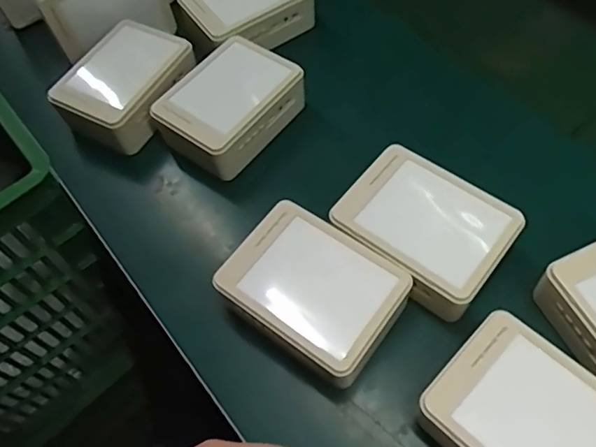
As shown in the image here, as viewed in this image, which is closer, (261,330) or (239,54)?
(261,330)

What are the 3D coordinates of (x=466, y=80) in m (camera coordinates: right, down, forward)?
(0.336, -0.286, 1.057)

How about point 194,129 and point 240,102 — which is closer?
point 194,129

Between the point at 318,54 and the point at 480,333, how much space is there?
737 millimetres

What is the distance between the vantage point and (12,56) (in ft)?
2.70

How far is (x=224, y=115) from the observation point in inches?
24.76

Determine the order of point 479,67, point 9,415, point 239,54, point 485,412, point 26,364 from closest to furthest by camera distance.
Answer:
point 485,412, point 239,54, point 26,364, point 9,415, point 479,67

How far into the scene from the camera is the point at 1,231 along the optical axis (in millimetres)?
496

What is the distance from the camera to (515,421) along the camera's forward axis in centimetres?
37.2

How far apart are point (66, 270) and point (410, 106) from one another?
0.74m

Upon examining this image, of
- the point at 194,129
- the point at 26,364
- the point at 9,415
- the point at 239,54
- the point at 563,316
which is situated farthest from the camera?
the point at 9,415

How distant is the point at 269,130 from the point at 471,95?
2.149ft

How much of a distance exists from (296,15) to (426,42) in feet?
1.56

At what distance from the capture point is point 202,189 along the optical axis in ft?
1.85

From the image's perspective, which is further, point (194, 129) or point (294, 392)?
point (194, 129)

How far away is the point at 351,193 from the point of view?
1.556 feet

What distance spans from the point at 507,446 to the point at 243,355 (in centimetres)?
22.3

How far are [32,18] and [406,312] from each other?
0.63 metres

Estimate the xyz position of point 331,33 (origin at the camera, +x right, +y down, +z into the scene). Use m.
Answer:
(0.065, -0.365, 1.016)

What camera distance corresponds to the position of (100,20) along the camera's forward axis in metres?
0.68

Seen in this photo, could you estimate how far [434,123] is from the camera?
109.7cm

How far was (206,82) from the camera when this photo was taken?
57.7cm

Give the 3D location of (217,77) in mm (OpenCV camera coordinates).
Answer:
(-89, -162, 586)
